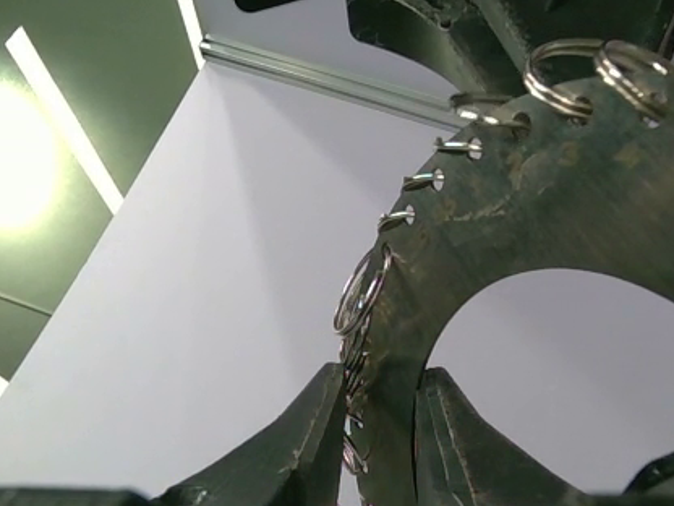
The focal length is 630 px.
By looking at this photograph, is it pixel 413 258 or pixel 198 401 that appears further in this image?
pixel 198 401

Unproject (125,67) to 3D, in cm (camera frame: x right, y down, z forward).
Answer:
(-80.4, -70.6, 253.9)

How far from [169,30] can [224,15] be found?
5.700 ft

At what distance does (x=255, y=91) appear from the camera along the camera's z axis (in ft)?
3.32

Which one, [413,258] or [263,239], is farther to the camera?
[263,239]

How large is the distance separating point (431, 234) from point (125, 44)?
268.9 cm

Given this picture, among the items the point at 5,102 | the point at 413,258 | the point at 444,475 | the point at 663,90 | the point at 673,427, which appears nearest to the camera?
the point at 444,475

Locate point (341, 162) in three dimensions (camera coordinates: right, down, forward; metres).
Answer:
(0.007, -0.131, 0.940)

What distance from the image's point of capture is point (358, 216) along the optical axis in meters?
0.89

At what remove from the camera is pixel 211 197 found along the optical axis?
92.0cm

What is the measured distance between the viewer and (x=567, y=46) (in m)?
0.11

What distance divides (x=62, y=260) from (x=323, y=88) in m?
1.79

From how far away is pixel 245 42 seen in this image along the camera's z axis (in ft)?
3.37

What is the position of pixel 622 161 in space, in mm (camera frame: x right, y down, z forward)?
(48, -15, 102)

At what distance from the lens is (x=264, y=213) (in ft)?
2.96

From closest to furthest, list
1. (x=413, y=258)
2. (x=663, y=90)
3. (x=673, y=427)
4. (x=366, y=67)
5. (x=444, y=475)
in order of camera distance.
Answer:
1. (x=444, y=475)
2. (x=663, y=90)
3. (x=413, y=258)
4. (x=673, y=427)
5. (x=366, y=67)

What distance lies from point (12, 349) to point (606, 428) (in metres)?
2.21

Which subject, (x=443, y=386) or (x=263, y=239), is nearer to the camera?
(x=443, y=386)

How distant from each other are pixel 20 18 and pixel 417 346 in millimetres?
2851

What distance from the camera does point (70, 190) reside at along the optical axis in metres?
2.48

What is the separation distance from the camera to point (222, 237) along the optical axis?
0.89 m

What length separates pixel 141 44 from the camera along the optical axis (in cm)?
256.2

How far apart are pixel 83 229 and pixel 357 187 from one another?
1851 millimetres
